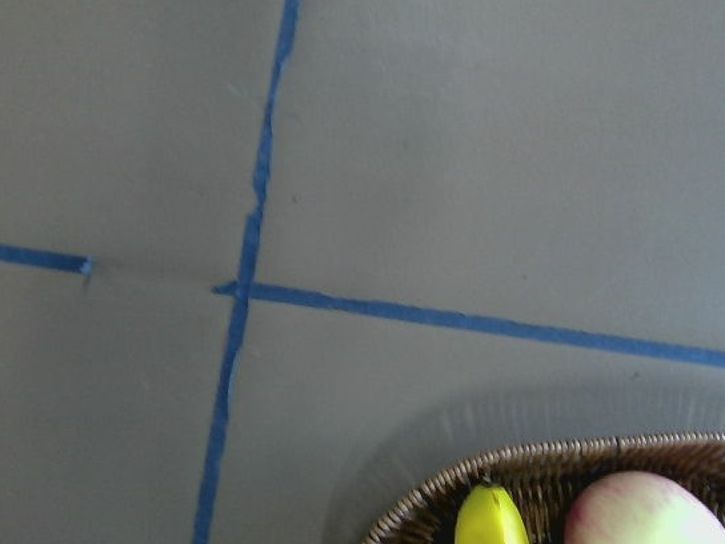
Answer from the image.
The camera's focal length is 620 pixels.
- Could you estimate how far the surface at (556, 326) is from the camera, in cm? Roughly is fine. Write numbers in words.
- thirty-seven centimetres
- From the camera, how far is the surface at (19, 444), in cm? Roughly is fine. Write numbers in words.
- thirty-five centimetres
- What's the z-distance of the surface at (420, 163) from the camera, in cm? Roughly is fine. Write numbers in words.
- thirty-seven centimetres
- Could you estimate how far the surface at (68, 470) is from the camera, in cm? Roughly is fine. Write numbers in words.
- thirty-five centimetres
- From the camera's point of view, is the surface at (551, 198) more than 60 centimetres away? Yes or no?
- no
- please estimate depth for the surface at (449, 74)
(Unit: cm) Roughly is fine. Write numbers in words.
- thirty-seven centimetres
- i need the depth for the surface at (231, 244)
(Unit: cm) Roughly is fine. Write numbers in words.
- thirty-six centimetres
